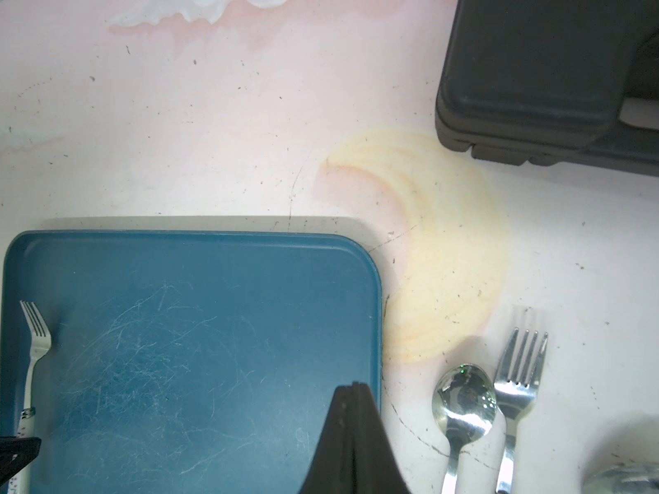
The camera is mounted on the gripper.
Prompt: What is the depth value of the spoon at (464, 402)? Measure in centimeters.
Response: Close to 15.5 cm.

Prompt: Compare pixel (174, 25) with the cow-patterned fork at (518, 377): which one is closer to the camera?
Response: The cow-patterned fork at (518, 377) is nearer the lens.

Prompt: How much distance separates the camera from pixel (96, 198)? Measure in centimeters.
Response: Approximately 27.9 cm.

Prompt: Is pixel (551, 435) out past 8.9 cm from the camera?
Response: Yep.

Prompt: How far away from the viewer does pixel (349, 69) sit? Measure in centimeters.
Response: Somewhere near 20.0 cm.

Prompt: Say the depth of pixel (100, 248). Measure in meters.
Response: 0.272 m, roughly.

